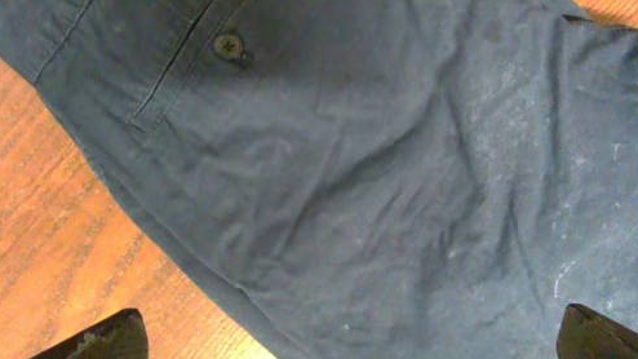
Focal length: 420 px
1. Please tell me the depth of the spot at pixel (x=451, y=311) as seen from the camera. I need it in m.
0.249
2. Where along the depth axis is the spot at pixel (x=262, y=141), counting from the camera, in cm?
25.0
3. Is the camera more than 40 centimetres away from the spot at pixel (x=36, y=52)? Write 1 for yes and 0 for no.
0
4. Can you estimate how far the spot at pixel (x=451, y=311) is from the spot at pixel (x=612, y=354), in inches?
7.3
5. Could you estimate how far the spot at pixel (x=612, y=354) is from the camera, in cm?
7.2
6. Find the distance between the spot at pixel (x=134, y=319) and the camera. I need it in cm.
9.4
